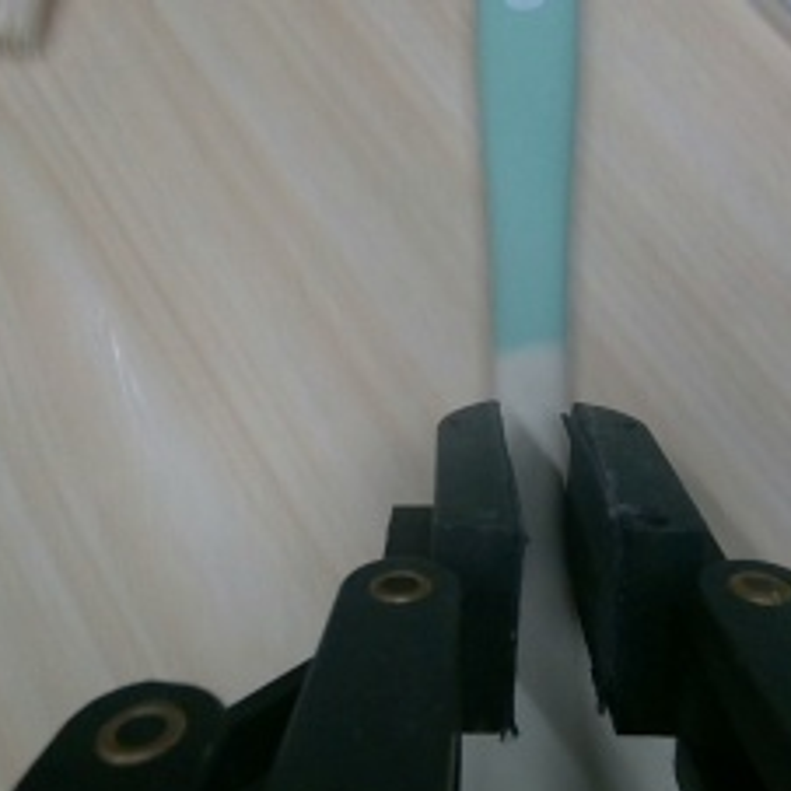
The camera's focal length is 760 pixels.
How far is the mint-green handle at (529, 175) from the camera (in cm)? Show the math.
Physical size ~ 1.4 cm
Endpoints: (488, 175), (568, 175)
Apparent size = 568 - 488 = 80 px
Distance = focal length * physical size / apparent size = 760 * 1.4 / 80 = 13.3 cm
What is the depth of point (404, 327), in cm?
12.3
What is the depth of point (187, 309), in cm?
12.7
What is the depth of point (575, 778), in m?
0.087
